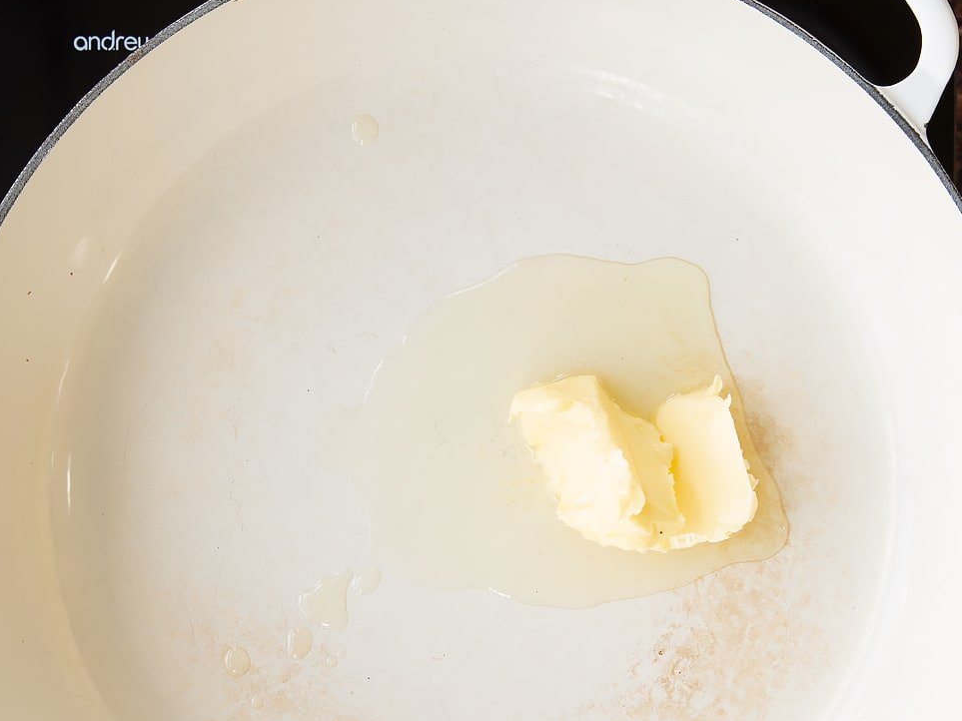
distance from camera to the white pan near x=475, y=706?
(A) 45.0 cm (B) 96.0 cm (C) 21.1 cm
(A)
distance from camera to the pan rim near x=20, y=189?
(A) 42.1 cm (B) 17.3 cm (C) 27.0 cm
(A)
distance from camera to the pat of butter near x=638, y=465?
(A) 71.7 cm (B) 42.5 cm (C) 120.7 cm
(B)
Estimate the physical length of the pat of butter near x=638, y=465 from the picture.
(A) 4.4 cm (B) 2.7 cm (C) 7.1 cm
(C)
